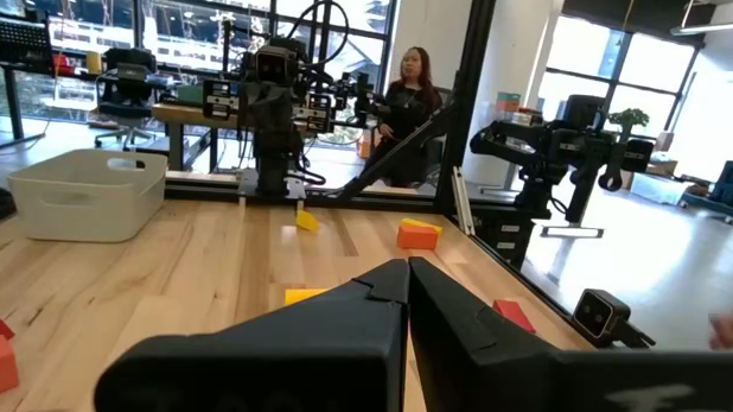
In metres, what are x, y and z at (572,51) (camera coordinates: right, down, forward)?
(2.510, -1.881, 4.634)

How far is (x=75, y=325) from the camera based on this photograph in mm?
354

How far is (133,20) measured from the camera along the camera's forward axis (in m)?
3.479

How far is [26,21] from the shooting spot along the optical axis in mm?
3067

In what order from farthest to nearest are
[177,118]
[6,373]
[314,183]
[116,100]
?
[116,100], [177,118], [314,183], [6,373]

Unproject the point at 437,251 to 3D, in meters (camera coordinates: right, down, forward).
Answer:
(0.119, 0.076, 0.646)

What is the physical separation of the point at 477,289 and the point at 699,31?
234.55 inches

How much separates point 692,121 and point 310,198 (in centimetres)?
580.8

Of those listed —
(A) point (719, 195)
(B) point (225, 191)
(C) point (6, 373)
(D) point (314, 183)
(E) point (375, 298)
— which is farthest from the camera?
(A) point (719, 195)

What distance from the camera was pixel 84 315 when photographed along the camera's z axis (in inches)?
14.55

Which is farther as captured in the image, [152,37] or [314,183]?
[152,37]

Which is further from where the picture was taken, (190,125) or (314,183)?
(190,125)

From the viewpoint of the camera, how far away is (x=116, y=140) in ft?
11.801

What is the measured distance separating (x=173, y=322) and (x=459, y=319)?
38.5cm

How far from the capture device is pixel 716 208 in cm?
425.1

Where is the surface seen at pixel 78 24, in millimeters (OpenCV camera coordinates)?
(-2553, -1609, 3404)

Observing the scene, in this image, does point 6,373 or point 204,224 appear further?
point 204,224

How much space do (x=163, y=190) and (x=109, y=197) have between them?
0.513 feet

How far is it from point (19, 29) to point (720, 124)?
7.051 m

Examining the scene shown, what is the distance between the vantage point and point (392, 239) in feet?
2.194

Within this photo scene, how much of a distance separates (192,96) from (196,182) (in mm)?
1413

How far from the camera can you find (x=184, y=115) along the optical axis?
178.4 centimetres

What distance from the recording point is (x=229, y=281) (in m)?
0.464
